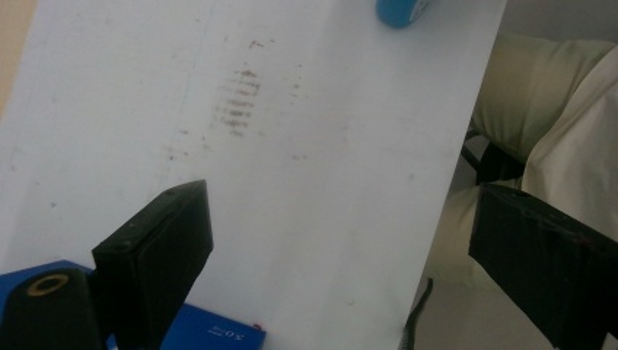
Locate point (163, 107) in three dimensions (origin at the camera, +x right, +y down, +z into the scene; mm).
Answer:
(-161, -76, 349)

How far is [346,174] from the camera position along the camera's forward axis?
33.2 cm

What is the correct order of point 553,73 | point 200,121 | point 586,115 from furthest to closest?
point 553,73 → point 586,115 → point 200,121

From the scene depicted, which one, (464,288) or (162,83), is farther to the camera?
(464,288)

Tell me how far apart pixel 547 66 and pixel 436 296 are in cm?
78.2

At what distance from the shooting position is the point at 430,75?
327 millimetres

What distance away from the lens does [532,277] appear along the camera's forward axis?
0.072 meters

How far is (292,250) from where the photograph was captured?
1.098 ft

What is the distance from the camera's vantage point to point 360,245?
0.329 metres

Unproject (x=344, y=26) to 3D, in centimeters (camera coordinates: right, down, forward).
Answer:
(3.7, -15.8, 33.5)

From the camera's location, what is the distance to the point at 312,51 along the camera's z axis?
1.106 feet

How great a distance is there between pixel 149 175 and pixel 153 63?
12.5 cm

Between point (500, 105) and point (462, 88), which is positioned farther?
point (500, 105)

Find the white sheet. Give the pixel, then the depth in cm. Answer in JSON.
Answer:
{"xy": [328, 146], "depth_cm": 33.4}

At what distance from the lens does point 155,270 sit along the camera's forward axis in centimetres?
6.7

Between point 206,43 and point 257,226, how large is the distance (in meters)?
0.209

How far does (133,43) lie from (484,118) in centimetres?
48.8

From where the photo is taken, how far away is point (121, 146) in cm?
35.2
